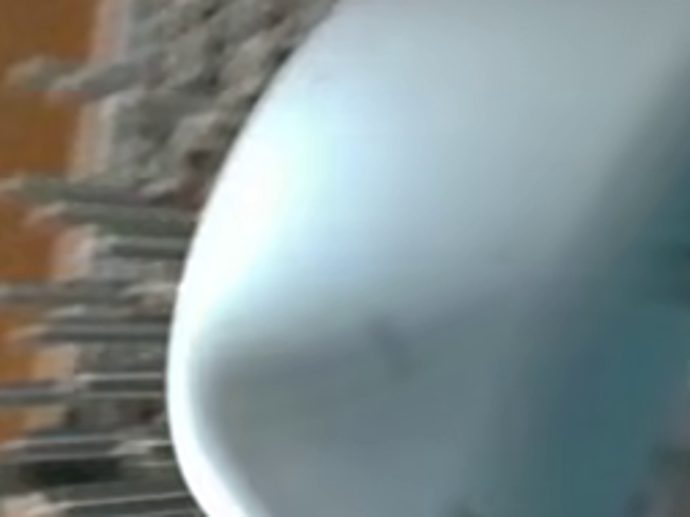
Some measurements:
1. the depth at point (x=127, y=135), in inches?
About 18.3 inches.
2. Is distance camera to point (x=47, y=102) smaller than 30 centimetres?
Nope.
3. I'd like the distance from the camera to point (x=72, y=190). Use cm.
About 41.4 centimetres.
